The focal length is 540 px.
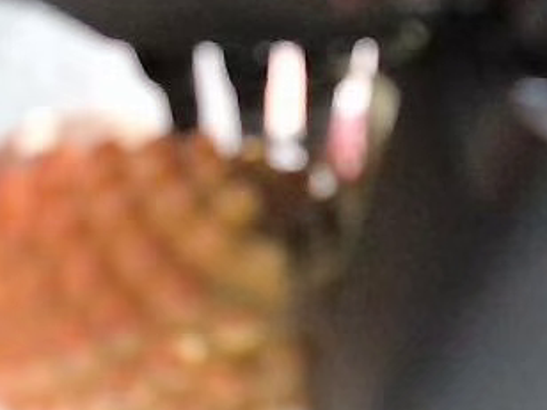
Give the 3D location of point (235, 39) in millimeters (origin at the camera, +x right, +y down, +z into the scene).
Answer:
(-5, -22, 71)

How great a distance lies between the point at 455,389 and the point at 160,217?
0.244 feet

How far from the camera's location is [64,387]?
0.438ft

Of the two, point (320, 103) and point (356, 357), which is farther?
point (320, 103)

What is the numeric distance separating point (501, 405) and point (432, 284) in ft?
0.058

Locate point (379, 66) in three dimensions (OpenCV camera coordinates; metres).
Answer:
(0.015, -0.020, 0.078)

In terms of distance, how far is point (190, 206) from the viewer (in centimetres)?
11.7

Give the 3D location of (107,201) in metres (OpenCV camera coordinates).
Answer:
(-0.039, -0.001, 0.127)

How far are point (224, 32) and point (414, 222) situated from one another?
34 mm

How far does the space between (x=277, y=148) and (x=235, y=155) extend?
0.41 inches

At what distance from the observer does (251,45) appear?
0.073 meters

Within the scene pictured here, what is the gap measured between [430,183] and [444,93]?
10 mm

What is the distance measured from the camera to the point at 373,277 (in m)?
0.075

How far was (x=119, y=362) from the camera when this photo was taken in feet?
0.406

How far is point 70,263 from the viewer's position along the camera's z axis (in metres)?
0.127

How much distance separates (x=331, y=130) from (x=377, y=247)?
48 millimetres

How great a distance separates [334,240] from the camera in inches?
4.14

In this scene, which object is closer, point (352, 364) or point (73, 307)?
point (352, 364)

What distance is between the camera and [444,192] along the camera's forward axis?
59 millimetres

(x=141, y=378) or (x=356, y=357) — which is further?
(x=141, y=378)

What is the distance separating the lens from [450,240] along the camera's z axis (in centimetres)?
5.9
